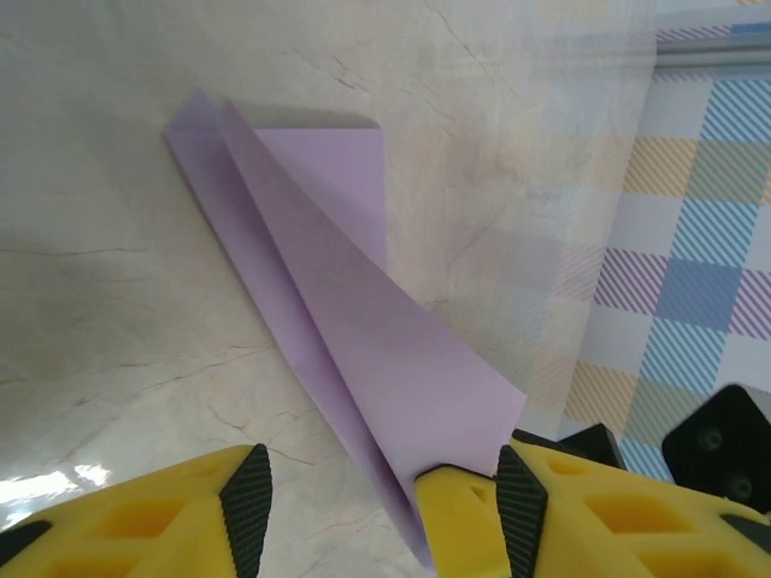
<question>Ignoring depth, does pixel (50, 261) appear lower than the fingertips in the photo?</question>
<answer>No.</answer>
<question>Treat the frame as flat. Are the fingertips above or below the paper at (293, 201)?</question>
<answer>The fingertips appear below the paper at (293, 201) in the frame.</answer>
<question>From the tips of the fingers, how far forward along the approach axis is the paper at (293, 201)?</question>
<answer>Around 50 millimeters to go.</answer>
